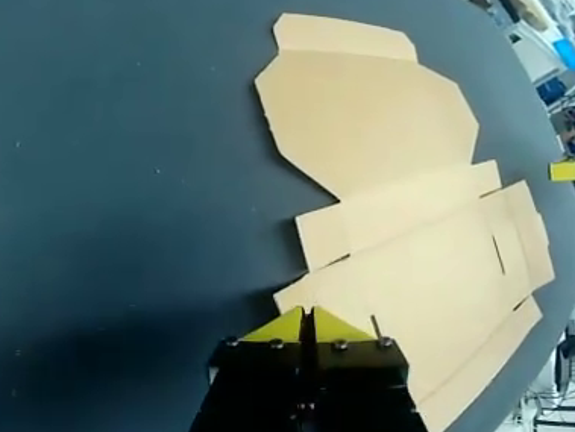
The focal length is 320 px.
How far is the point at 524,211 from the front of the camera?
316 mm

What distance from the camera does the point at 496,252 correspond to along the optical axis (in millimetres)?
303

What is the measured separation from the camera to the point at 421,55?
34.1cm

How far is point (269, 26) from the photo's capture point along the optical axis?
9.89 inches

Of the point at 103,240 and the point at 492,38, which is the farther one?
the point at 492,38

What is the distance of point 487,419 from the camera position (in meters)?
0.242

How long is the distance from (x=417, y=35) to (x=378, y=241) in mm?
308

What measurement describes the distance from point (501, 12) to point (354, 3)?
3.806ft

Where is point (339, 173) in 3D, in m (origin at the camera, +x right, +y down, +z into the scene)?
(0.039, -0.032, 0.236)

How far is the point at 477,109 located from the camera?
365 millimetres

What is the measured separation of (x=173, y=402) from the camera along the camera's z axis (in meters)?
0.152

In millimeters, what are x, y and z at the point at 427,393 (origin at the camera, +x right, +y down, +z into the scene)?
(114, 152, 220)

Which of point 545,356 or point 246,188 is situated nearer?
point 246,188

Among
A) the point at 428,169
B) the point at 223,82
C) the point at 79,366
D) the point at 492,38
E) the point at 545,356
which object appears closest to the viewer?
the point at 79,366

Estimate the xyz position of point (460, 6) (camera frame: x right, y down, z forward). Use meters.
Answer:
(0.355, -0.433, 0.484)

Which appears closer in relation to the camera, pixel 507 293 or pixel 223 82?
pixel 223 82

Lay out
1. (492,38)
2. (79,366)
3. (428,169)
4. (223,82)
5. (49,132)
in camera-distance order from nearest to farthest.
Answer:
(79,366) → (49,132) → (223,82) → (428,169) → (492,38)

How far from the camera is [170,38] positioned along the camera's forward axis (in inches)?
8.22

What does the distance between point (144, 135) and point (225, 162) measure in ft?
0.186

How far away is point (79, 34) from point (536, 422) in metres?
2.581

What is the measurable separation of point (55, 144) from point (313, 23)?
0.248 m

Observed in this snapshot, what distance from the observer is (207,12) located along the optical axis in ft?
0.750
